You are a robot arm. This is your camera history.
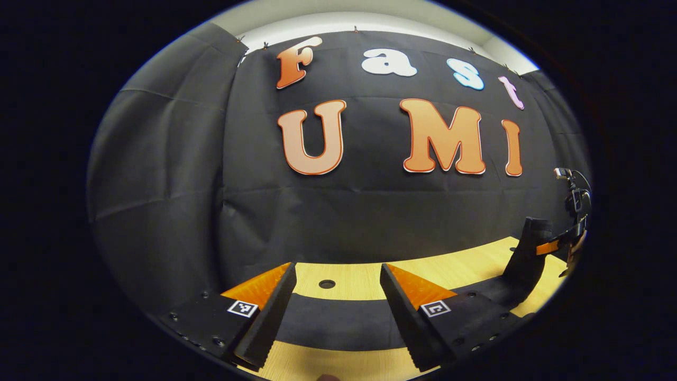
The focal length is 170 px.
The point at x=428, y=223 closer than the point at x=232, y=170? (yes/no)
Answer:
yes
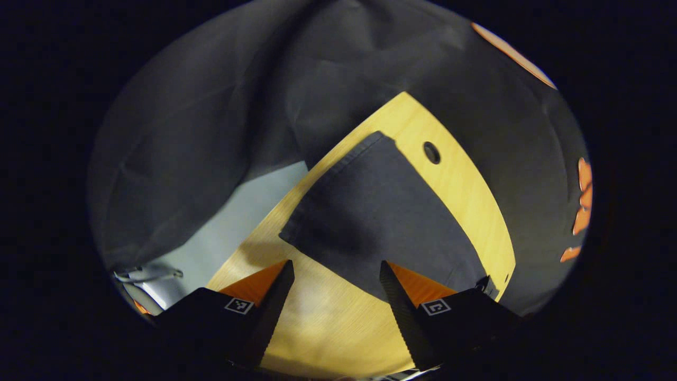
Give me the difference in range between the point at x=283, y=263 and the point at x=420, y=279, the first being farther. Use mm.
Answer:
32 mm
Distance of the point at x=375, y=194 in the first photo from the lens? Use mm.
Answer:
520 mm
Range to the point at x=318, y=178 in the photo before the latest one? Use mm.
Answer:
539 mm
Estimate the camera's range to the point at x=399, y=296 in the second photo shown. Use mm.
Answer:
87 mm
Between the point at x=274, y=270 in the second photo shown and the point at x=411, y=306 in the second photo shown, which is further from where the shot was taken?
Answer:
the point at x=274, y=270 in the second photo shown
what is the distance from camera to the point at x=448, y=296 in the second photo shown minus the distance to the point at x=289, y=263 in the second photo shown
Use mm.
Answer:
-76 mm
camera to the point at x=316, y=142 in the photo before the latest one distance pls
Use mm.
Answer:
531 mm
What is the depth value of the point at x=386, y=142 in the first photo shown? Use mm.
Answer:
493 mm
